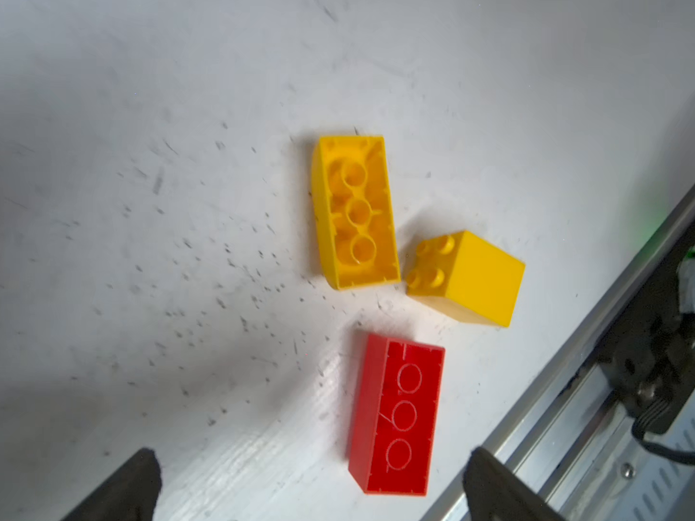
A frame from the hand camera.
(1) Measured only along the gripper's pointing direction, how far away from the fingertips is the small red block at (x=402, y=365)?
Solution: approximately 2.1 in
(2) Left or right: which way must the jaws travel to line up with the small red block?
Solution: right
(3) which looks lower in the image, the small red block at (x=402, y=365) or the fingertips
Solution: the fingertips
